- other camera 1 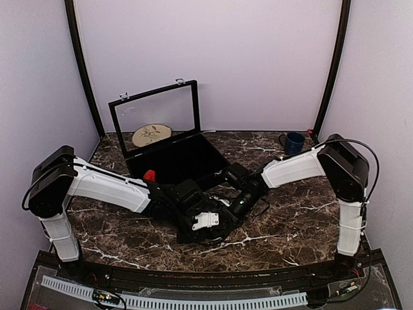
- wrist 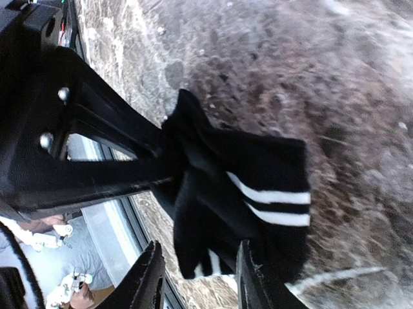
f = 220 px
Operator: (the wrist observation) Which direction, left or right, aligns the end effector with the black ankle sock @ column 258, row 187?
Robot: right
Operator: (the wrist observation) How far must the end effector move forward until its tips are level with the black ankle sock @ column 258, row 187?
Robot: ~0.7cm
